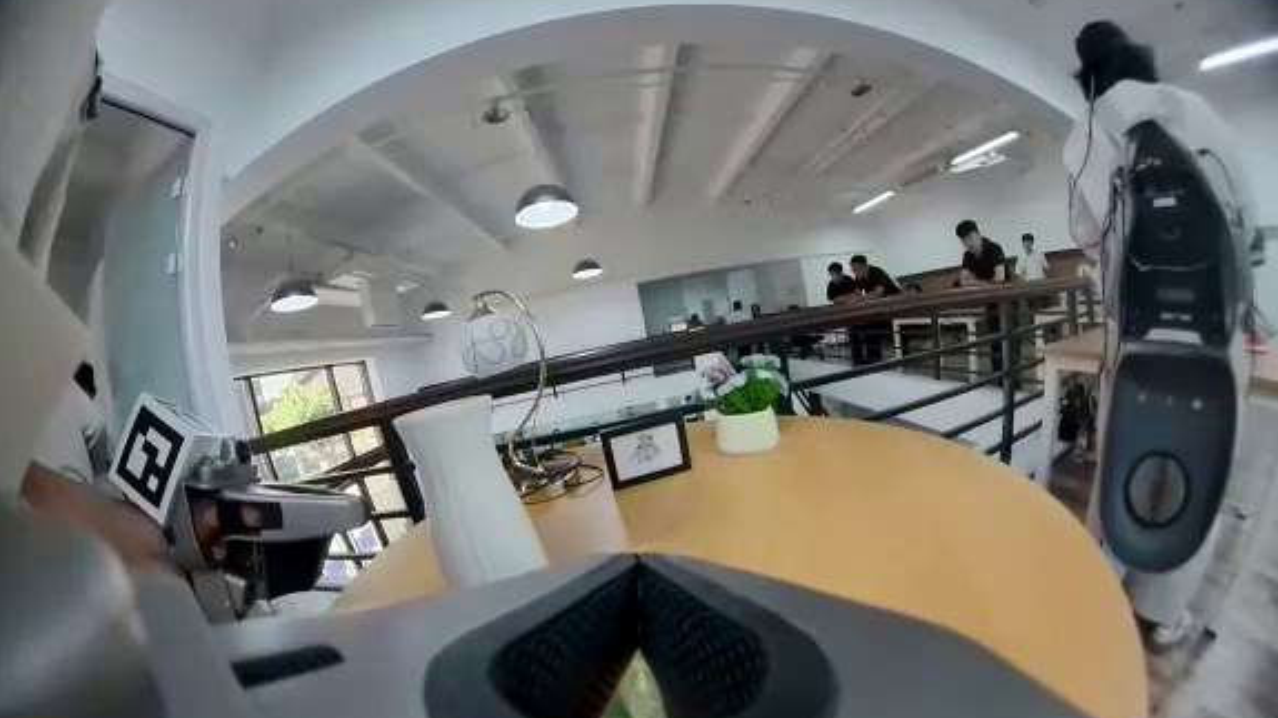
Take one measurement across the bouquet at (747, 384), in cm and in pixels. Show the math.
Actual span: about 16.8 cm
Endpoints: (700, 391), (786, 379)
Span in the image = sqrt((786 - 700)^2 + (391 - 379)^2) = 87 px
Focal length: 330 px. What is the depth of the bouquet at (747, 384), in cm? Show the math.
Depth = focal length * actual span / span in the image = 330 * 16.8 / 87 = 63.7 cm
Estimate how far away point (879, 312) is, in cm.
96.4
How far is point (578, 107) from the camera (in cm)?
282.7
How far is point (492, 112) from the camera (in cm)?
183.2
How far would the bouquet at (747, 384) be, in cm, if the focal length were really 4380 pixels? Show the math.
Depth = focal length * actual span / span in the image = 4380 * 16.8 / 87 = 845.8 cm
